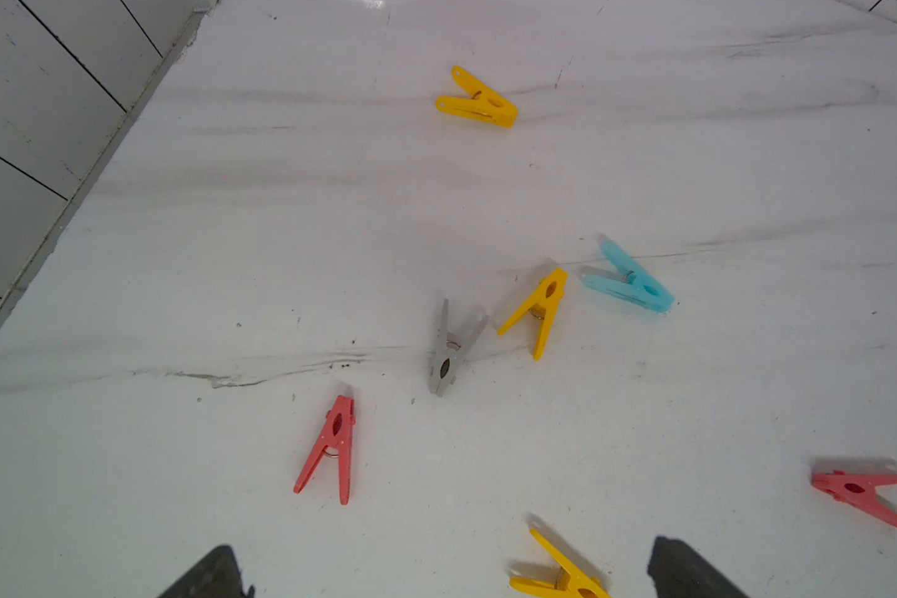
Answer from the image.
Question: Left or right of the claw is the red clothespin seen at (850, 487)?
Answer: right

Question: Left or right of the claw is the teal clothespin seen at (638, 290)?
Answer: right

Question: Left or right of the claw is the yellow clothespin seen at (485, 108)?
Answer: right

Question: What is the remaining forward travel for the fingers to reach the teal clothespin seen at (638, 290) in centimeters? A rough figure will do.
Answer: roughly 18 cm

Question: Along the viewing direction, how far away is the yellow clothespin seen at (485, 108) in centimeters? A rough figure will do.
Answer: roughly 29 cm

Question: From the gripper's perspective, how far above or below its aim is the yellow clothespin seen at (485, 108) in centimeters? A rough figure will do.
Answer: up by 8 cm

